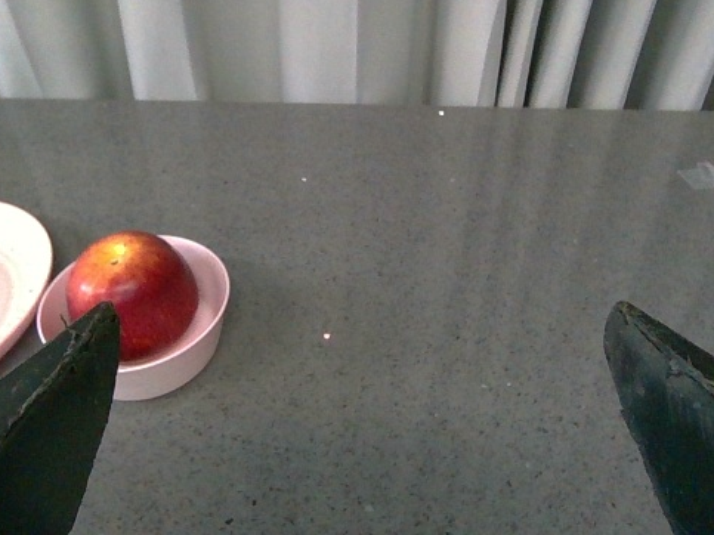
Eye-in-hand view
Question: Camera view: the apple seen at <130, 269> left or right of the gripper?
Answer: Left

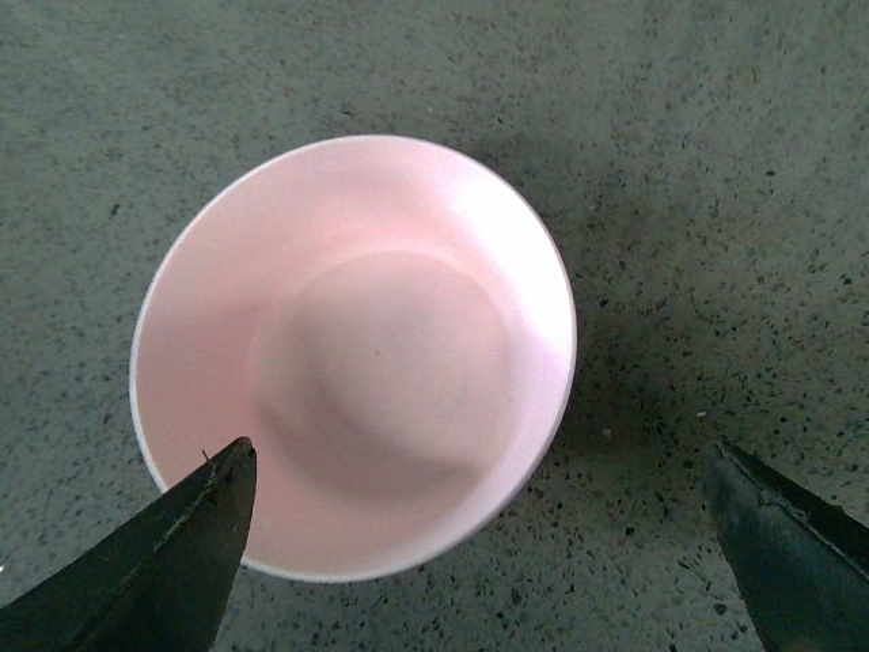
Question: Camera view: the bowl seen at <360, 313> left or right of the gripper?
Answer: Left

